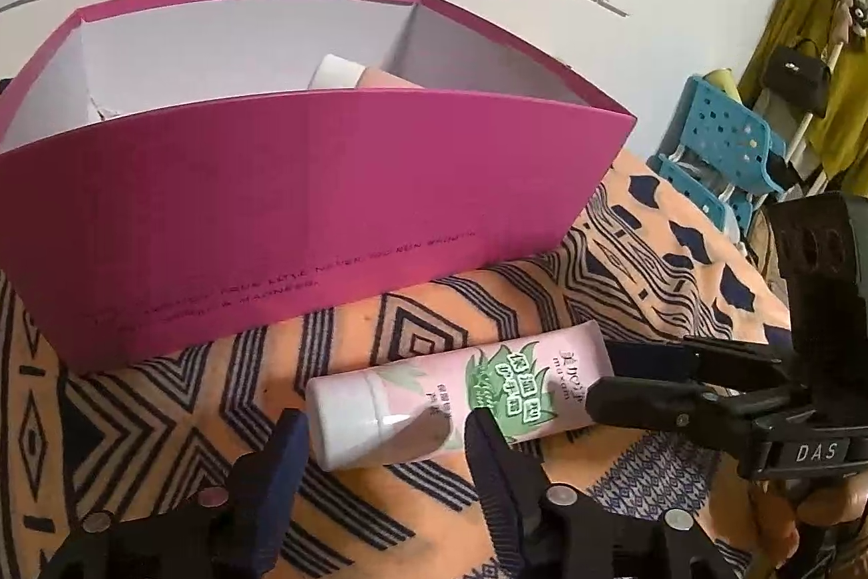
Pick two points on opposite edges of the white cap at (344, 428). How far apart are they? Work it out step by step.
Physical size ≈ 3.0 cm
Endpoints: (336, 374), (351, 465)
Apparent size = sqrt((351 - 336)^2 + (465 - 374)^2) = 92 px
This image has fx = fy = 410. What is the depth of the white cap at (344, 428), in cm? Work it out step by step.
Depth = focal length * physical size / apparent size = 410 * 3.0 / 92 = 13.4 cm
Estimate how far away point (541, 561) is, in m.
0.063
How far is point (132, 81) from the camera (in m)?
0.237
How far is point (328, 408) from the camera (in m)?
0.123
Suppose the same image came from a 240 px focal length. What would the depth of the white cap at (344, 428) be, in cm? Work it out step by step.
Depth = focal length * physical size / apparent size = 240 * 3.0 / 92 = 7.8 cm
